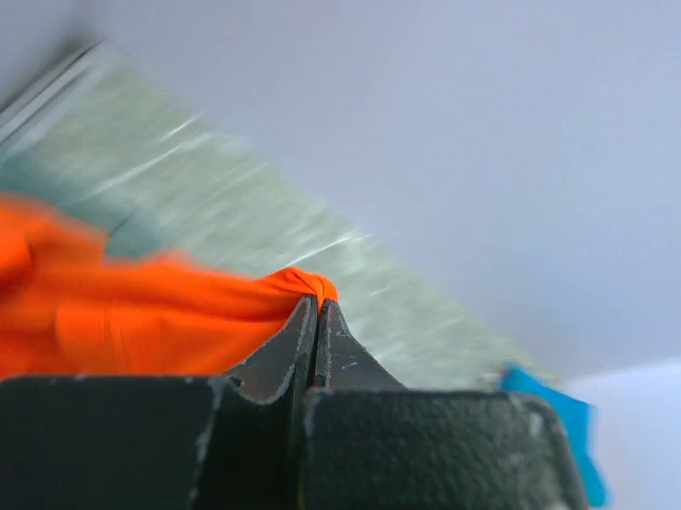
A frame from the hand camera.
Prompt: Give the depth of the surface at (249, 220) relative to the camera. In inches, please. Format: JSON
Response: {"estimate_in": 23.9}

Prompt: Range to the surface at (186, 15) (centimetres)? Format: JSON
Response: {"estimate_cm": 48.5}

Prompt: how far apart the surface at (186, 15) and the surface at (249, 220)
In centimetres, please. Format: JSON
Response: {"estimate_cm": 26.6}

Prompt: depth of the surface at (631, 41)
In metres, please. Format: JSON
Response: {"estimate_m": 0.432}

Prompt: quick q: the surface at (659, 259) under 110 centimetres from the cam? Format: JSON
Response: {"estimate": true}

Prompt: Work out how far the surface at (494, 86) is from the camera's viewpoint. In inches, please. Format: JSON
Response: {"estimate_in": 19.4}

